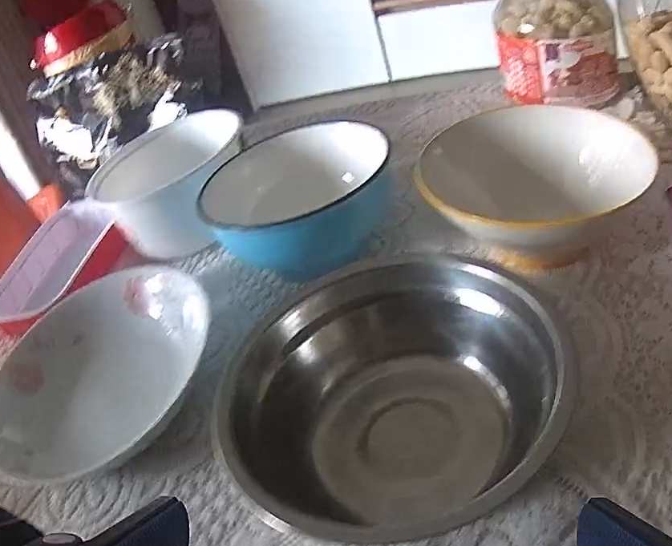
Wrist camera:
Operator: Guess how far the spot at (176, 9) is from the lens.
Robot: 75.2 inches
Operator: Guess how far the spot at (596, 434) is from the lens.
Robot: 10.8 inches
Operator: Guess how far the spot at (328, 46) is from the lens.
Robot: 68.6 inches
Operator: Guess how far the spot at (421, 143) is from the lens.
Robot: 21.8 inches
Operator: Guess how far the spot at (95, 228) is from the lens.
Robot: 23.9 inches
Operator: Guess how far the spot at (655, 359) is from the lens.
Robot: 11.7 inches
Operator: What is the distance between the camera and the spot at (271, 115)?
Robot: 72.3 inches
